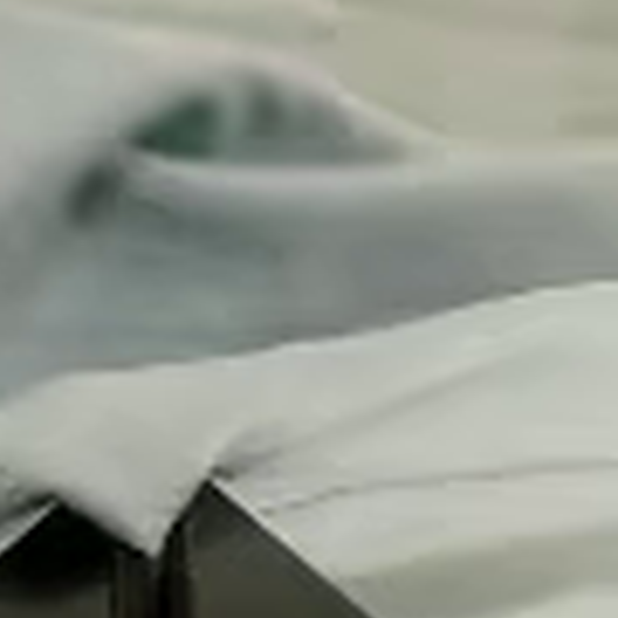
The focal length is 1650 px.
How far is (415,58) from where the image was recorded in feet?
1.06

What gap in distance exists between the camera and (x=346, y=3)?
0.31m

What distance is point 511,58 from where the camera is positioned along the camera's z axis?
347 millimetres

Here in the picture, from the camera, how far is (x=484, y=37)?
339mm

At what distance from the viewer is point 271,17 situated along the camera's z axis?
11.61 inches

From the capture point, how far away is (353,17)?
0.31m
